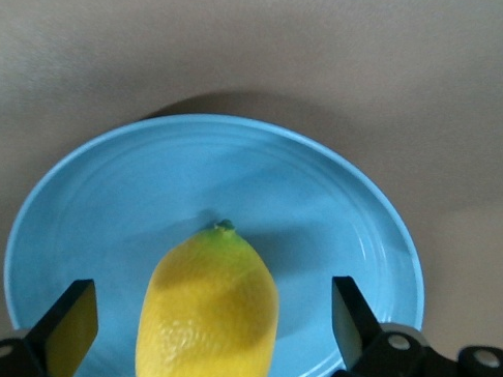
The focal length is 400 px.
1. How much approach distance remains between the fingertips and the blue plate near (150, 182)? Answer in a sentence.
Looking down the gripper's axis, the fingertips are behind the blue plate near (150, 182) by 1.5 inches.
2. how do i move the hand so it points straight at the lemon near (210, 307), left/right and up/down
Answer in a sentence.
For a straight-on approach to the lemon near (210, 307), shift the end effector 0.1 inches to the left and 0.3 inches down.
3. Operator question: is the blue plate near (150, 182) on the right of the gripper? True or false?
False
